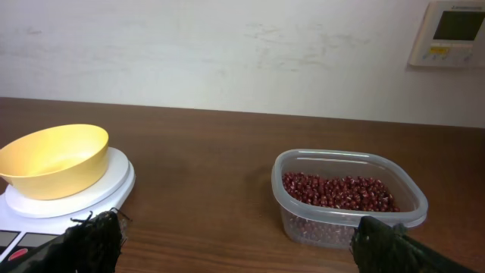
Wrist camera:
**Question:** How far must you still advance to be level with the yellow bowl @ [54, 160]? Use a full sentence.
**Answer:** Looking down the gripper's axis, the fingertips are behind the yellow bowl @ [54, 160] by 0.223 m.

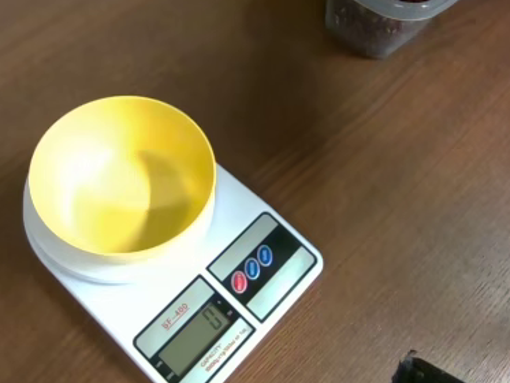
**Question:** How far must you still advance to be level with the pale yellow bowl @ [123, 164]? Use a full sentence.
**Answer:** Looking down the gripper's axis, the fingertips are behind the pale yellow bowl @ [123, 164] by 0.249 m.

